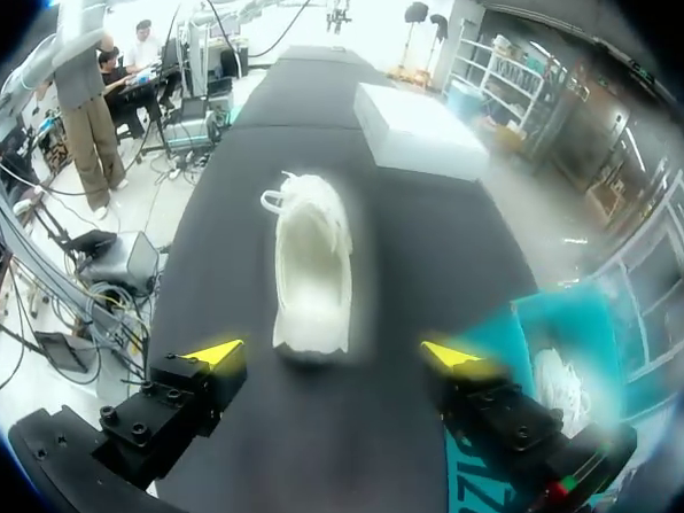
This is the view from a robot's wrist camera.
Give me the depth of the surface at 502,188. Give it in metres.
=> The surface at 502,188 sits about 2.073 m away.
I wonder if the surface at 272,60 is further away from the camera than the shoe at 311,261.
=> yes
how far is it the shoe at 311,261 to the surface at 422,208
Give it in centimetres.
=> I get 30.2 cm.
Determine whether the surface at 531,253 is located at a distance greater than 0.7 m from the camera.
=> yes
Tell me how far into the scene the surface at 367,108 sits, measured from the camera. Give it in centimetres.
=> Its depth is about 56.3 cm.
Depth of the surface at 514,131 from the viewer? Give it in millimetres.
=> Depth: 2266 mm.
